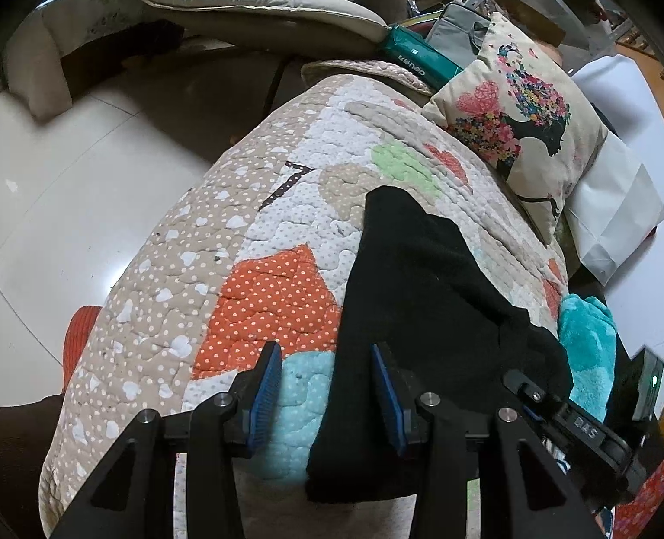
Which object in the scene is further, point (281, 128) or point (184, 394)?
point (281, 128)

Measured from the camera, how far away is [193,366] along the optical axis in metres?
0.122

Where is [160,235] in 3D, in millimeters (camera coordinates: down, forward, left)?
(-28, 179, 136)

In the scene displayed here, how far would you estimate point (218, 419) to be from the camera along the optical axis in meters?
0.064

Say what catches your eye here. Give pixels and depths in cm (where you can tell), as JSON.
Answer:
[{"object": "turquoise fleece", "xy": [588, 346]}, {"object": "floral cushion", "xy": [518, 116], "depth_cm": 32.9}, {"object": "patchwork quilt", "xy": [250, 229], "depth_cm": 17.4}, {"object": "white bag", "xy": [613, 221]}]

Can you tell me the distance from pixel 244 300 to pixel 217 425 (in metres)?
0.094

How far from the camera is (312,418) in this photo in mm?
132

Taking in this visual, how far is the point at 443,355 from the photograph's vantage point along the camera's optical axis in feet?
0.545

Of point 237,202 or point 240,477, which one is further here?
point 237,202

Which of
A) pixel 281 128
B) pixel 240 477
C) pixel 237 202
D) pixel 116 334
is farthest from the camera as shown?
pixel 281 128

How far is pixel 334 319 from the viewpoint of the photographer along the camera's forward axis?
165mm

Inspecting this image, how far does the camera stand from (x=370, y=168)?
0.808 feet

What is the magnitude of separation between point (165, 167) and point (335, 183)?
54.0 centimetres

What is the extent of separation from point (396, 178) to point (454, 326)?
160mm

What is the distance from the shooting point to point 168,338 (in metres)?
0.128

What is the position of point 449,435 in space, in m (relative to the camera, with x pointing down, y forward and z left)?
(0.047, 0.060, -0.034)

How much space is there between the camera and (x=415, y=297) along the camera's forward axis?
0.170 m

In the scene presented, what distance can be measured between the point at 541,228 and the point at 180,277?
24.15 inches
